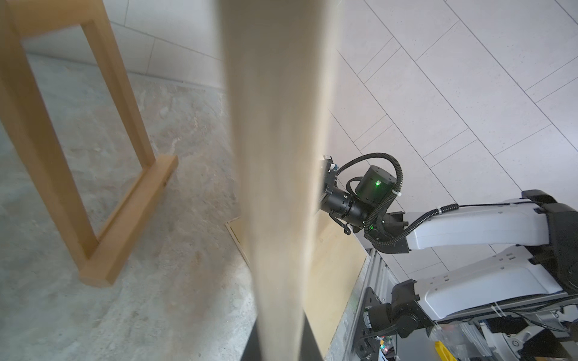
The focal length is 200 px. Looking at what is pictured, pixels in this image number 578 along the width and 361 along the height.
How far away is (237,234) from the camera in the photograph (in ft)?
1.23

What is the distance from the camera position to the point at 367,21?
0.61 metres

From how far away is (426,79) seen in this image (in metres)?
0.58

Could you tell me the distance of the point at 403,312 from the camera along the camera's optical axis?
0.43 meters

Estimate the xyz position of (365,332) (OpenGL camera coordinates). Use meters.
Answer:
(0.195, -0.306, -0.461)

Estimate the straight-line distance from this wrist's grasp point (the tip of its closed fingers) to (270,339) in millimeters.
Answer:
26

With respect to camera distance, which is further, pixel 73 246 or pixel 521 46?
pixel 521 46

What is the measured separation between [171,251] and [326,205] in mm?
285

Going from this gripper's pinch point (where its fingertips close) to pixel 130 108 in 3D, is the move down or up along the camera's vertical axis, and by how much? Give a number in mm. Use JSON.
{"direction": "up", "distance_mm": 137}

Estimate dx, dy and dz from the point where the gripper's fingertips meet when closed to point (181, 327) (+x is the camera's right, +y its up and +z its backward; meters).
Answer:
(-0.124, -0.112, -0.159)

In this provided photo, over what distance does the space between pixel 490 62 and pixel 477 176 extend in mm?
278

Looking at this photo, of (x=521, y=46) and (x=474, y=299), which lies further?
(x=521, y=46)

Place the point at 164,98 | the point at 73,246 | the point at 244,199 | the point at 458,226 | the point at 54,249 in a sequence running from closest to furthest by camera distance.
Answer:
the point at 244,199, the point at 73,246, the point at 54,249, the point at 458,226, the point at 164,98

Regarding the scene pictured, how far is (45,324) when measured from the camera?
18.8 cm

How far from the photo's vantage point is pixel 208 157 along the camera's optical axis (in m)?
0.42

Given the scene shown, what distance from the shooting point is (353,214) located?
41.7cm

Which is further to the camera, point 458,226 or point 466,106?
point 466,106

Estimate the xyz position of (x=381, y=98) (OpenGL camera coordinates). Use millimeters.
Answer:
(322, 272, -640)

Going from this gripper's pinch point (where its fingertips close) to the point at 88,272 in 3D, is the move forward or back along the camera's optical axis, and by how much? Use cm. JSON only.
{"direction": "forward", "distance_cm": 10.1}

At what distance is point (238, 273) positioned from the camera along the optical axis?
1.116 ft

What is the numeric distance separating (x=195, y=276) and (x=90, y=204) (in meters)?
0.16

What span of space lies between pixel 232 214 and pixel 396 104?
0.59 metres

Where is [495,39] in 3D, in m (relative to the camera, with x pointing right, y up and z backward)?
(0.530, 0.346, -0.498)

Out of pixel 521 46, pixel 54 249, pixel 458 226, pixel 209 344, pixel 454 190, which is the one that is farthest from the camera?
pixel 454 190

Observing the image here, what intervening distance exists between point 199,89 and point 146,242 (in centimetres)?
39.0

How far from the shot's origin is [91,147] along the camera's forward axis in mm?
285
